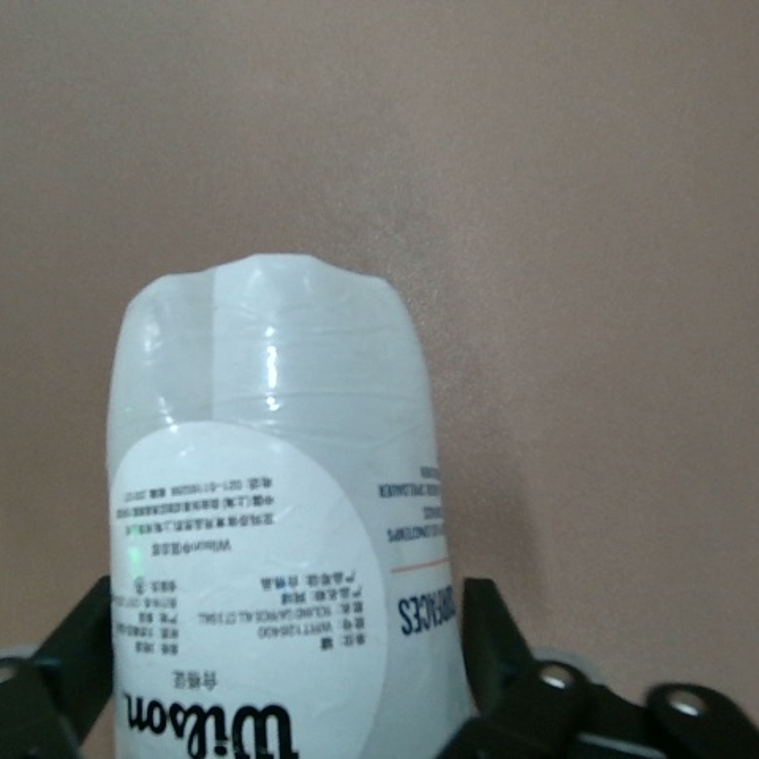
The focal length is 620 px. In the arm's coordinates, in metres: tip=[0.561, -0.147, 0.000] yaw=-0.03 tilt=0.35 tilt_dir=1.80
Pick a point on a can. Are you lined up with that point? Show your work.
Can: at (280, 522)
Going straight down, the gripper lands at: (296, 618)
Offset right in the image ≈ 0.007 m (as if seen from straight overhead; perspective puts the point's pixel left of the landing spot)
Offset up in the image ≈ 0.023 m
Image right, in the arm's axes = (cos(yaw), sin(yaw)) = (cos(-0.03), sin(-0.03)) = (1.000, -0.030)
Image up, in the arm's axes = (-sin(yaw), cos(yaw)) = (0.030, 1.000)
Move = offset right × image right + offset up × image up = 0.007 × (1.000, -0.030) + 0.023 × (0.030, 1.000) = (0.008, 0.023) m
New position = tip + move = (0.561, -0.147) + (0.008, 0.023) = (0.569, -0.124) m
Distance to move = √(0.008² + 0.023²) = 0.024 m
Lined up (within 0.02 m)? 0.024 ≥ 0.02, so no
